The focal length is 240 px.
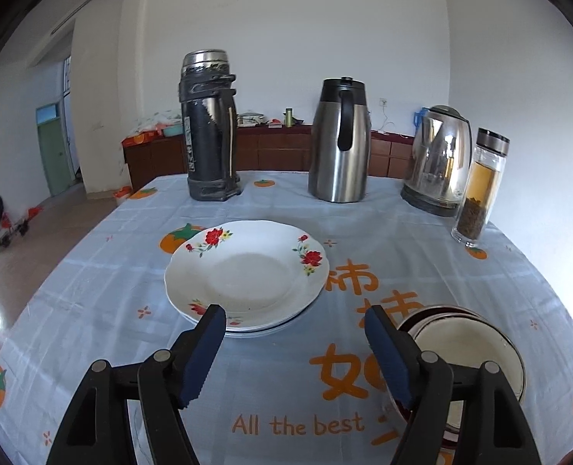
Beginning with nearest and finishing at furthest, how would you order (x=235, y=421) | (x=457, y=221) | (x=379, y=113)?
(x=235, y=421), (x=457, y=221), (x=379, y=113)

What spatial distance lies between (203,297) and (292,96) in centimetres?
240.2

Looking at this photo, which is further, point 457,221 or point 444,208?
point 444,208

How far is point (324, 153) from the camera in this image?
17.94 inches

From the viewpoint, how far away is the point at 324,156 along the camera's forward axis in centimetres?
45.6

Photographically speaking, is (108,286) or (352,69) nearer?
(108,286)

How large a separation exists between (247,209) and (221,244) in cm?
16.6

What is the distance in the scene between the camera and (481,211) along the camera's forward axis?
12.47 inches

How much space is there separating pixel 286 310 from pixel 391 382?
132mm

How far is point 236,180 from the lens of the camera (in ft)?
1.64

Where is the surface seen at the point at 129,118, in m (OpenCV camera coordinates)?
(-1.979, -1.463, 2.251)

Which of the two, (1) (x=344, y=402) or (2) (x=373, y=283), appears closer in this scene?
(1) (x=344, y=402)

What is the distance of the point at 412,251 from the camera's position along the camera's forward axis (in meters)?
0.33

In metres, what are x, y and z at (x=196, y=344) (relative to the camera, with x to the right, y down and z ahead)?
(-0.036, 0.043, 0.080)

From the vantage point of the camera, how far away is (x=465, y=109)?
1620 millimetres

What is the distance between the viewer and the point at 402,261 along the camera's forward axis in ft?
1.02

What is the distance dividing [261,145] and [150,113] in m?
1.56

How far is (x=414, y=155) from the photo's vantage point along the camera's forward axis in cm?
47.3

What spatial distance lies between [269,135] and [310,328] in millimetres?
2031

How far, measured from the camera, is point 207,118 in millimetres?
409

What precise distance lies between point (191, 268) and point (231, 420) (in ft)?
0.56

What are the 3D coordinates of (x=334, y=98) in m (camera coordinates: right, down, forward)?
(0.090, -0.258, 0.393)

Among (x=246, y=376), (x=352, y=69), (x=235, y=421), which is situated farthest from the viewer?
(x=352, y=69)
